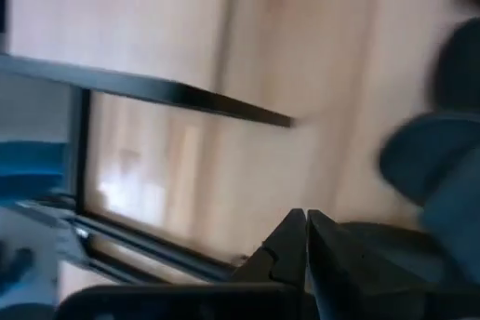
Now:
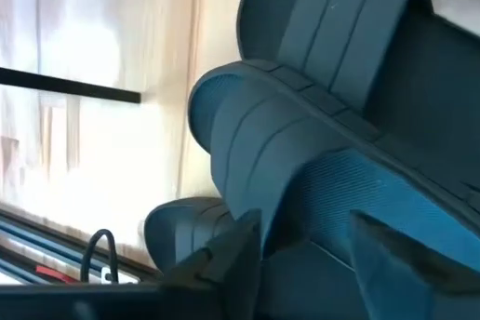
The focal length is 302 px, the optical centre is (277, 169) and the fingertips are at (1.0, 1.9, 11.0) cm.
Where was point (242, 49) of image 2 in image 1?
[433, 99]
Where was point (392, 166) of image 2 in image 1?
out of view
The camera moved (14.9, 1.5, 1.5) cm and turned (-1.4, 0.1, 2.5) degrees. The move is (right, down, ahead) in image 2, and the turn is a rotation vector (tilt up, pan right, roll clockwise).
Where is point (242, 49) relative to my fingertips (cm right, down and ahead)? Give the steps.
In image 1: (433, 99)
Lens distortion: small
Without the rotation = (433, 99) rotated by (1.4, -0.1, -2.5) degrees = (430, 84)
Shift in x = 430 - 242 = 188 px
Pixels from centre = 430 - 277 = 153 px
Depth = (focal length × move right - pixels from centre × move ahead) / shift = (302 × 14.9 - 153 × 1.5) / 188 = (4499.8 - 229.5) / 188 = 4270.3 / 188 = 22.7 cm
Right of the camera = (x - centre x) × depth / focal length = (242 - 277) × 22.7 / 302 = -2.6 cm
Down from the camera = (y - centre y) × depth / focal length = (49 - 169) × 22.7 / 302 = -9.0 cm
From the fingertips = (right, down, depth) - fingertips = (-2.6, -9.0, 22.7) - (1.0, 1.9, 11.0) = (-3.6, -10.9, 11.7) cm
Would the fingertips close on that exact spot? no
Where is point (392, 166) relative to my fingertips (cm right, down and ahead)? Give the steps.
In image 1: out of view, so can't triangulate
Depth ≈ 13.9 cm
Right of the camera = (x - centre x) × depth / focal length = (392 - 277) × 13.9 / 302 = 5.3 cm
Down from the camera = (y - centre y) × depth / focal length = (166 - 169) × 13.9 / 302 = -0.1 cm
From the fingertips = (right, down, depth) - fingertips = (5.3, -0.1, 13.9) - (1.0, 1.9, 11.0) = (4.3, -2.0, 2.9) cm
Would the fingertips close on that exact spot? no
